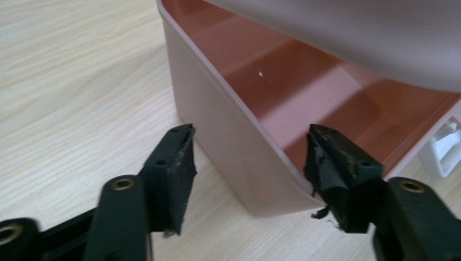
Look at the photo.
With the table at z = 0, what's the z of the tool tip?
115 mm.
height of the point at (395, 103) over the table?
18 mm.
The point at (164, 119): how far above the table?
0 mm.
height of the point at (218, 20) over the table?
71 mm.
